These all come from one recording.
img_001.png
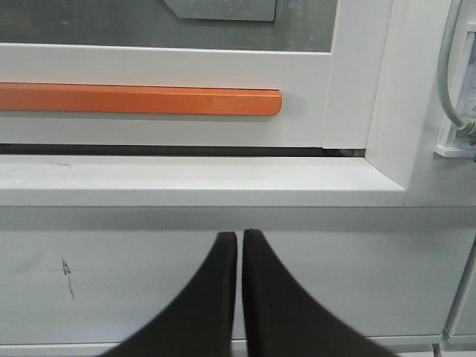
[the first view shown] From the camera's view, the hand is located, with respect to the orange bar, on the right.
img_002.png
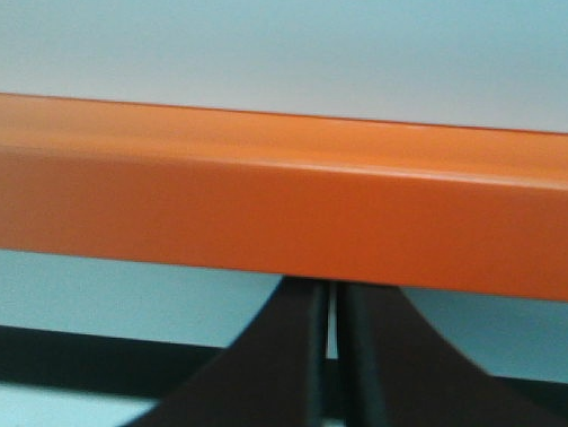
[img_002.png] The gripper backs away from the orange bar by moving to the left.
